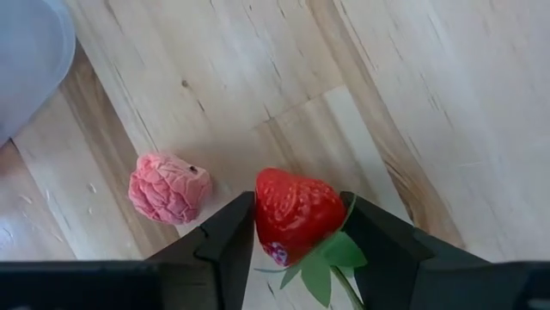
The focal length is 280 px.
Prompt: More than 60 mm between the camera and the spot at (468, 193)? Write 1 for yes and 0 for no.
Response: 1

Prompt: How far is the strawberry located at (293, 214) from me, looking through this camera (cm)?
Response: Around 8.8 cm.

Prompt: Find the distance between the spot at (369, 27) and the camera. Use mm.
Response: Around 107 mm.

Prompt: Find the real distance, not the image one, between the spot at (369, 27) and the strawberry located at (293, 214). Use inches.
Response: Around 3.0 in.

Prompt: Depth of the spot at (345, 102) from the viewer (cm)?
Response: Around 10.9 cm.

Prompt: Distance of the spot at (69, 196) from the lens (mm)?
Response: Around 111 mm.

